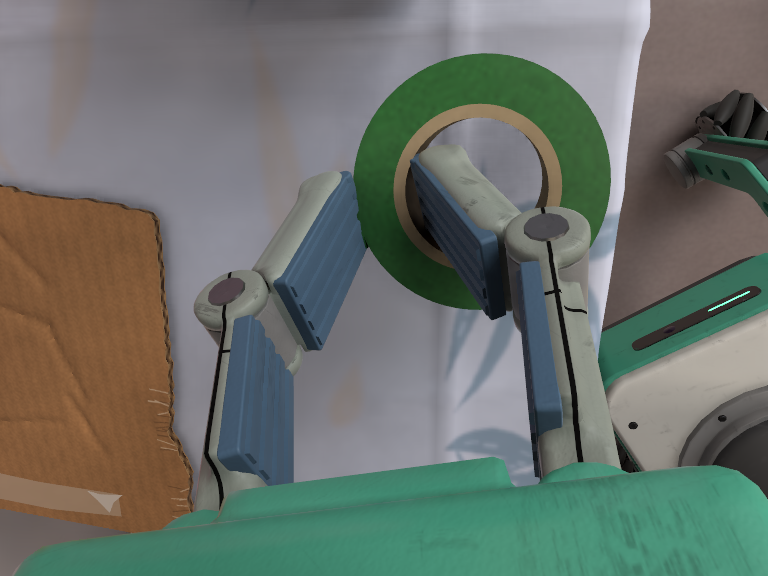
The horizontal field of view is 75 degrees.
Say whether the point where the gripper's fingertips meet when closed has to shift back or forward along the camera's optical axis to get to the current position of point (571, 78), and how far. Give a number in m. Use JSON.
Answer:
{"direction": "forward", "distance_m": 0.029}

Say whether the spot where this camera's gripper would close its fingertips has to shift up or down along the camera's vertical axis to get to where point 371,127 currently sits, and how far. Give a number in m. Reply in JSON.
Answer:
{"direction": "up", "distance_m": 0.022}

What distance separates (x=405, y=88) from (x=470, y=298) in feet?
0.180

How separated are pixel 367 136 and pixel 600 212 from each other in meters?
0.059

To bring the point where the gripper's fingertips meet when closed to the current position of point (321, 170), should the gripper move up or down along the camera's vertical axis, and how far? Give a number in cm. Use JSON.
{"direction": "up", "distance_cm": 2.5}

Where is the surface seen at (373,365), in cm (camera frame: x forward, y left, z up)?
(20.4, 0.4, -3.2)

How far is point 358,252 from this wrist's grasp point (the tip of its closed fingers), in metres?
0.013

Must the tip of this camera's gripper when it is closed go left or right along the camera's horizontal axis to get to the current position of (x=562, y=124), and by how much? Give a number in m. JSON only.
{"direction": "right", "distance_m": 0.039}

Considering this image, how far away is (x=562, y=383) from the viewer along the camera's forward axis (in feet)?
0.218

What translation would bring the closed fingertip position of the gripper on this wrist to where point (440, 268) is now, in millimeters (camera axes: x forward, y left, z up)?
(4, -13, -13)

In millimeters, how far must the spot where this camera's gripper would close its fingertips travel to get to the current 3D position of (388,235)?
6

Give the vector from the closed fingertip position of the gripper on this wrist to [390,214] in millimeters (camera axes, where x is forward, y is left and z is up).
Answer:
(2, 0, 1)

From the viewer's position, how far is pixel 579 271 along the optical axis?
8.8cm

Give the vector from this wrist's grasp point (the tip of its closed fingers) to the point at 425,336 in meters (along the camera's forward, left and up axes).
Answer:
(0.068, -0.015, -0.037)

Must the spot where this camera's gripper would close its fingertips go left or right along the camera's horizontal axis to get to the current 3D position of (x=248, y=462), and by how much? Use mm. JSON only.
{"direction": "left", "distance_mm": 22}

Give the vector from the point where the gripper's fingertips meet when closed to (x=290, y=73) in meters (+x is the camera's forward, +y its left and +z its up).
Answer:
(0.047, 0.034, 0.057)

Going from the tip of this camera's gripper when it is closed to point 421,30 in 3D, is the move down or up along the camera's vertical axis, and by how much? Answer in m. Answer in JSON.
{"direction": "up", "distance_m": 0.065}

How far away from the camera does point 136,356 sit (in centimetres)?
22.5

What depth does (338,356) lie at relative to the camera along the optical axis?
0.206 metres

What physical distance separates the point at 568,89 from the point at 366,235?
5.9 centimetres
